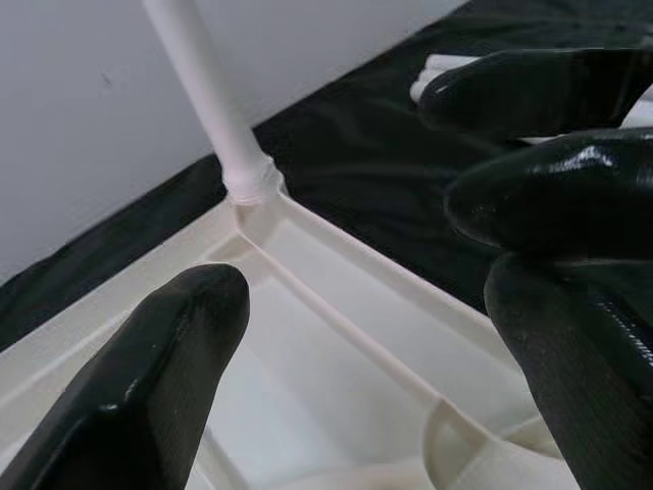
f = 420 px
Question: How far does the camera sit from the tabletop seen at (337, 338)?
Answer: 29.7 cm.

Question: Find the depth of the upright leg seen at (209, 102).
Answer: 34.6 cm.

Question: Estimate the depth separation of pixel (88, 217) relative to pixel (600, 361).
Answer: 50.7 cm.

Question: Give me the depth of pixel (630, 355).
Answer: 5.8 cm.

